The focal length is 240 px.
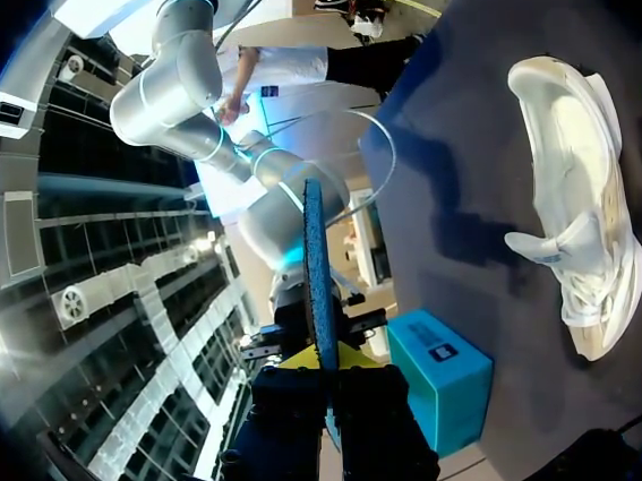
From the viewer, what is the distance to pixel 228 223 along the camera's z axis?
2275mm

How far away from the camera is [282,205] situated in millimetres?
369

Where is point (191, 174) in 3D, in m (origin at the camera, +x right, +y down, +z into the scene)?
(-3.601, -1.855, 5.816)

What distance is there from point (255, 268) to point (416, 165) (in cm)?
214.1

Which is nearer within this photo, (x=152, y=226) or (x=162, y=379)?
(x=162, y=379)

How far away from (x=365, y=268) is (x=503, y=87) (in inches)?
69.03

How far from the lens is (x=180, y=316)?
4.444 m

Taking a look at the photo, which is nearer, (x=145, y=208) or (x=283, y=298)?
(x=283, y=298)

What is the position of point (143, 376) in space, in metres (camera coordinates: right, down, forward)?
(-3.223, 2.355, 2.862)

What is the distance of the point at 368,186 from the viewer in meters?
2.141

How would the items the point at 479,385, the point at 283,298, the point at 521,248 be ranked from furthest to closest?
the point at 479,385, the point at 283,298, the point at 521,248

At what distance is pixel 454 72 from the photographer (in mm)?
278

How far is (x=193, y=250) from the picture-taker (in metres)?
5.397

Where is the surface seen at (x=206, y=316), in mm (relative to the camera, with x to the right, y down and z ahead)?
(-2821, 1821, 5185)

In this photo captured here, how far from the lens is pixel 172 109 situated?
9.93 inches

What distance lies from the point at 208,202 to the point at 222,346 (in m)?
5.194

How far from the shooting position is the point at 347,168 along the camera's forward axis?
2.119m

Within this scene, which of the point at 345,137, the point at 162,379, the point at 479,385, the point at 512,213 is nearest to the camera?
the point at 512,213

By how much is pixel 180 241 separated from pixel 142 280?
175.4cm

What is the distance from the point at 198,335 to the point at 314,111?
513.4 centimetres

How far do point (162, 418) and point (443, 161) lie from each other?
5.218m

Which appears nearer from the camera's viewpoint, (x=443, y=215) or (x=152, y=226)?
(x=443, y=215)

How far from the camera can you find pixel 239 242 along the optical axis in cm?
233.6
